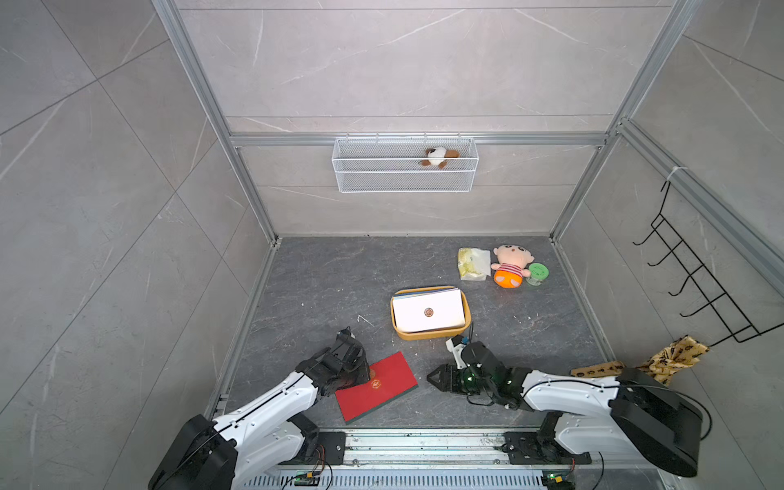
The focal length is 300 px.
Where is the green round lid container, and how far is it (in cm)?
(539, 272), 104.9 cm
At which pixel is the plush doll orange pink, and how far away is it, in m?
(510, 270), 1.043 m
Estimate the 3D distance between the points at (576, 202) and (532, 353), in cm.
59.2
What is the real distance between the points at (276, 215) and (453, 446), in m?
1.01
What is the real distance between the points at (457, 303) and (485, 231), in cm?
43.4
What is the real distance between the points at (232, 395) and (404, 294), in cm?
57.4
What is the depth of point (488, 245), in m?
1.20
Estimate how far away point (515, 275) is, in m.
1.03
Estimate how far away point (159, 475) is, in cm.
42.0
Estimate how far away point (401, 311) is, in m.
0.95
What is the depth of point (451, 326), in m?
0.93
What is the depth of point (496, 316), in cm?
99.5
